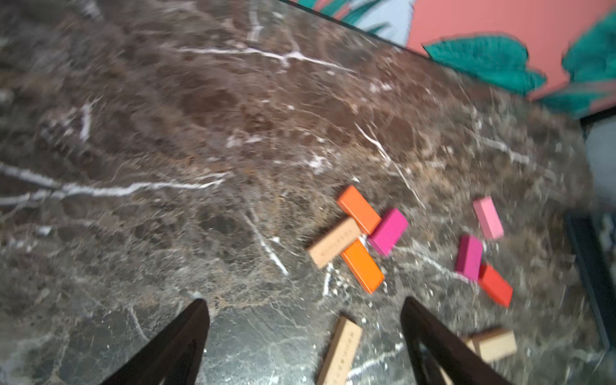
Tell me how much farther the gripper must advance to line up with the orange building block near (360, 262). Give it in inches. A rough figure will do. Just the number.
6
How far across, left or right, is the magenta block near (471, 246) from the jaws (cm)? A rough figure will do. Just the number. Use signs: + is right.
+27
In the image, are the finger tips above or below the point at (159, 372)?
above
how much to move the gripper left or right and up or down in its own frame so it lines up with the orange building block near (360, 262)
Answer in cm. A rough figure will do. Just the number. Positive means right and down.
+7, +12
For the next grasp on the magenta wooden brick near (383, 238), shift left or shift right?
right
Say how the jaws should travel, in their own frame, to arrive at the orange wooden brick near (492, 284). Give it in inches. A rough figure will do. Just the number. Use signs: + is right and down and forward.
+12, +8, +7
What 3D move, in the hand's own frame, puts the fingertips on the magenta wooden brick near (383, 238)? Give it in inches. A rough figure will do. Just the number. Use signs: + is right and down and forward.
+4, +4, +7
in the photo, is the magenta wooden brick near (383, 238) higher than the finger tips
yes
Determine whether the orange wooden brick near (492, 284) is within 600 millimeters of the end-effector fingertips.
yes
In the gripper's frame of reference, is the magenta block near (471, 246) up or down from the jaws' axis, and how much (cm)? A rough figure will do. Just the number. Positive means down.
+15
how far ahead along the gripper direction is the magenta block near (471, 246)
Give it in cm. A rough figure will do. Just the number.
20
